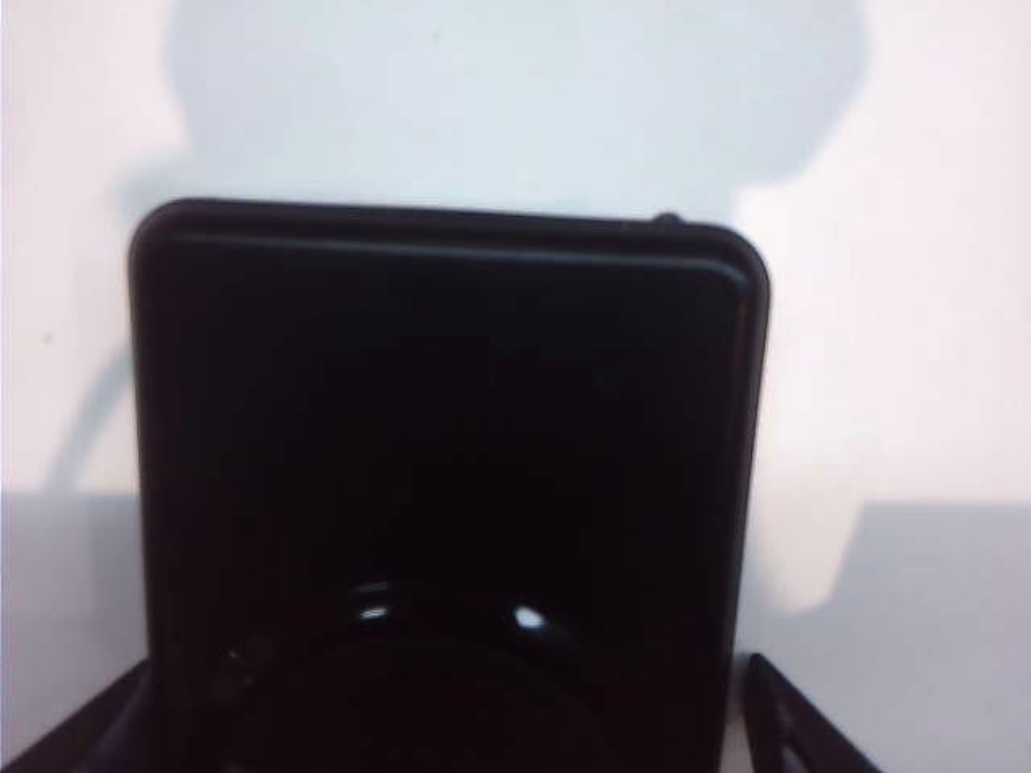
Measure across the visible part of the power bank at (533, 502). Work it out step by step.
Actual size ≈ 6.9 cm
Edges: (141, 485), (746, 512)
Apparent size = √((746 - 141)² + (512 - 485)²) = 606 px
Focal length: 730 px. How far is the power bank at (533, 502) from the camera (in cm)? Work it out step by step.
Distance from the camera = focal length × actual size / apparent size = 730 × 6.9 / 606 = 8.3 cm
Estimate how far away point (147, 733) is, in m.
0.08
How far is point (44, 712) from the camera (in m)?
0.10
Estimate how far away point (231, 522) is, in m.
0.08
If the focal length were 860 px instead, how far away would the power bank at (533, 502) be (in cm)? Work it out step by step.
Distance from the camera = focal length × actual size / apparent size = 860 × 6.9 / 606 = 9.8 cm
